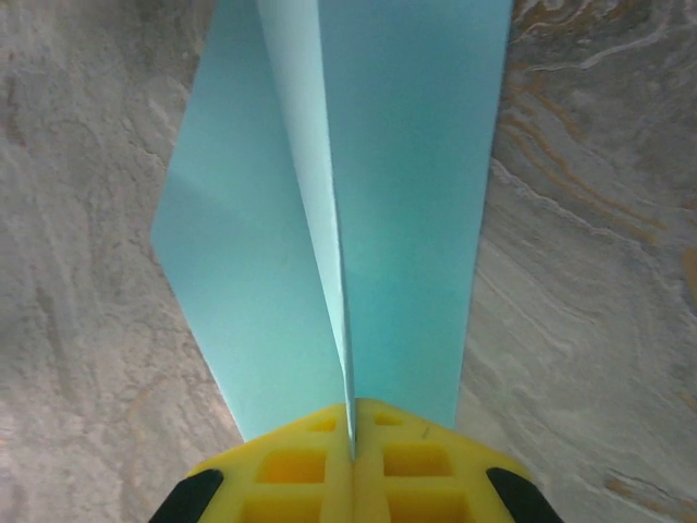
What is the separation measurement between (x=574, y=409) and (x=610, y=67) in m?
0.080

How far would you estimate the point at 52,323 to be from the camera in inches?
5.39

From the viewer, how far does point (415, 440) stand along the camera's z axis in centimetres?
7.2

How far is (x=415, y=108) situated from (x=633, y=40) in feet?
0.174

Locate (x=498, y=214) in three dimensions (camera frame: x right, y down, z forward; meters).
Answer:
(0.035, -0.011, 0.102)

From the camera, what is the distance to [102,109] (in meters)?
0.150

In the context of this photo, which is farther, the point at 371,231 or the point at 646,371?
the point at 371,231

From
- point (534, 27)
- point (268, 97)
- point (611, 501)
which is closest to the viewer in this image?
point (611, 501)

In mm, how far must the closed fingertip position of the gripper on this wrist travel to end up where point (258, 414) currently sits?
30

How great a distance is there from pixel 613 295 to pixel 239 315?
91mm

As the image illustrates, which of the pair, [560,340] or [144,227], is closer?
[560,340]

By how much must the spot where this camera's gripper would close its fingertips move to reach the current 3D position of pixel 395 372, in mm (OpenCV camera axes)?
(10, -9, 10)

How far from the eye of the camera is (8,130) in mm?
164

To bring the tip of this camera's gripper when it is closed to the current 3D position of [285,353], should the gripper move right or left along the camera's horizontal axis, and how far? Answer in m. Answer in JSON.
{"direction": "left", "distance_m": 0.018}

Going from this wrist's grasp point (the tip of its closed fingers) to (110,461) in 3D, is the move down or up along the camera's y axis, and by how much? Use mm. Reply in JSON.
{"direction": "down", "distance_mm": 21}

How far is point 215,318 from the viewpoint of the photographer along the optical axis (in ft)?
0.390

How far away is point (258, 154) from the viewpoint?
0.415 ft

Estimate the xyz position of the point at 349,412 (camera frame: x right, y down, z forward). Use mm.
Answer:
(0, 29, 83)

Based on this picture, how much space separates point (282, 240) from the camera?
0.388 feet

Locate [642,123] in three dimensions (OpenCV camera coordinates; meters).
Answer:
(0.067, -0.032, 0.096)

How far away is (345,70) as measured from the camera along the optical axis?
12.2 centimetres

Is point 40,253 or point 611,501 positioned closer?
point 611,501

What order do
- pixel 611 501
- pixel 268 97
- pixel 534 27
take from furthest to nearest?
pixel 268 97 > pixel 534 27 > pixel 611 501

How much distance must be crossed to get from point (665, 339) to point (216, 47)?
14.9cm

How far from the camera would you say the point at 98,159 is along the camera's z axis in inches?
5.74

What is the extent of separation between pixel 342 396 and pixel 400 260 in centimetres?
3.6

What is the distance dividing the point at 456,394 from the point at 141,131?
129mm
